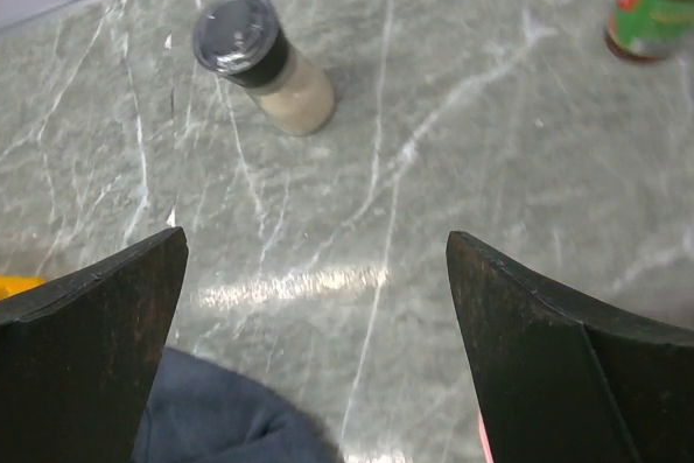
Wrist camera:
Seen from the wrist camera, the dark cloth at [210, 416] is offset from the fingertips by 9.2 centimetres to the left.
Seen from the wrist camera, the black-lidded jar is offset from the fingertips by 5.3 centimetres to the left.
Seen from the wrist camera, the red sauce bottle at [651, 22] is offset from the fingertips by 21.0 centimetres to the right.
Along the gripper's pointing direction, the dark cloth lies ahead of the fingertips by 1.1 centimetres.
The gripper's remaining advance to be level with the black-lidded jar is 17.8 centimetres.
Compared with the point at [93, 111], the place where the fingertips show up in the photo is lower.
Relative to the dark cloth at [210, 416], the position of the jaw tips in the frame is higher.
